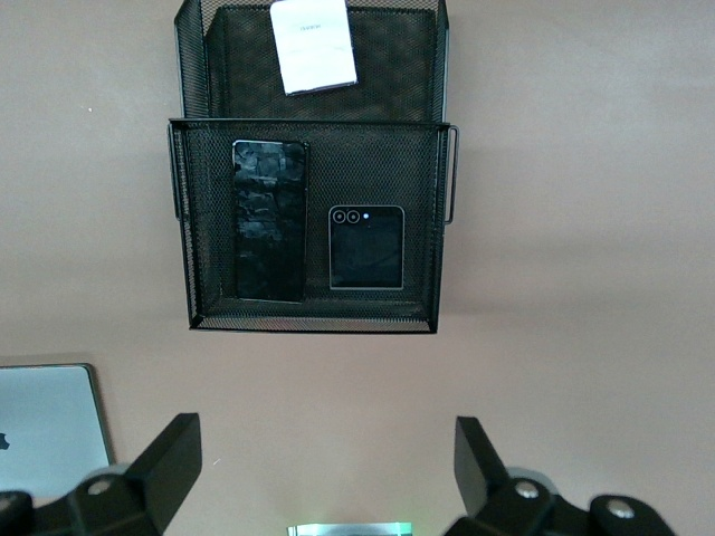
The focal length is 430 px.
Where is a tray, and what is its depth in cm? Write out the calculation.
Position in the image: (314, 323)
Edges: (180, 223), (444, 228)
Size in the image = √((444 − 180)² + (228 − 223)²) = 264 px
Real size ≈ 25.2 cm
Depth = focal length × real size ÷ size in the image = 430 × 25.2 ÷ 264 = 41.0 cm
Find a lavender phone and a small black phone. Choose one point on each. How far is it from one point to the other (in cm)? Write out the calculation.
Lavender phone: at (314, 46), depth ≈ 42.5 cm
Small black phone: at (365, 248), depth ≈ 42.1 cm
Difference in the image plane ≈ 20.7 cm
Depth difference = 42.5 − 42.1 = 0.4 cm
Total distance = √(difference in the image plane² + depth difference²) = √(20.7² + 0.4²) = 20.7 cm
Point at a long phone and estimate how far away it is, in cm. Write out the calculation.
Position in the image: (269, 219)
Edges: (269, 142), (269, 299)
Size in the image = 299 − 142 = 157 px
Real size ≈ 15.2 cm
Depth = focal length × real size ÷ size in the image = 430 × 15.2 ÷ 157 = 41.6 cm
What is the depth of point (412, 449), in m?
0.640
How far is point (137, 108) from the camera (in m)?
0.521
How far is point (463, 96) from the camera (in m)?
0.516
